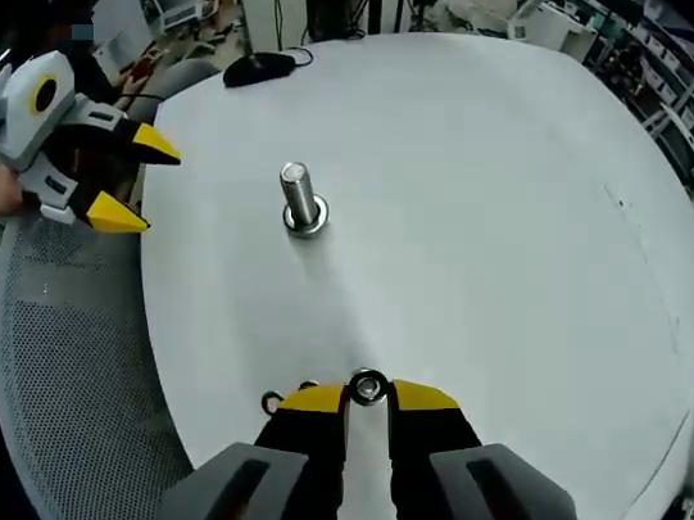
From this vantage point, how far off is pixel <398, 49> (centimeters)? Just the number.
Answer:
36.0
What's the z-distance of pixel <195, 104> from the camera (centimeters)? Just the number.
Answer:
32.0
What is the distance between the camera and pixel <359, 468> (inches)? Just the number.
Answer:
6.0
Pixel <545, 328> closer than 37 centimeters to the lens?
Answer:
yes
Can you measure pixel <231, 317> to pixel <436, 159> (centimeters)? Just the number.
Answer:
24.2
